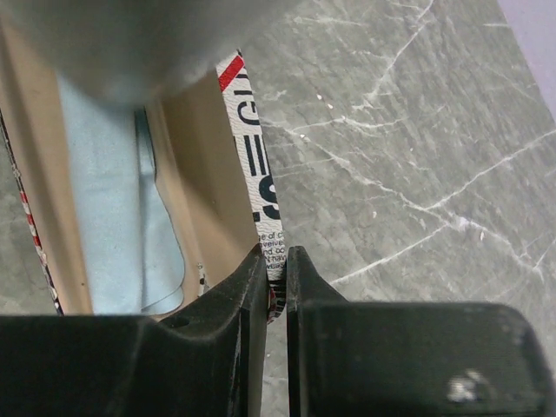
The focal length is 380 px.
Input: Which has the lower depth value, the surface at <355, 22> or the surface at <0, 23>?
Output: The surface at <0, 23>
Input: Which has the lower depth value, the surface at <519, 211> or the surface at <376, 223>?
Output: The surface at <376, 223>
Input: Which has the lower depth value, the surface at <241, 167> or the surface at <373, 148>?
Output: The surface at <241, 167>
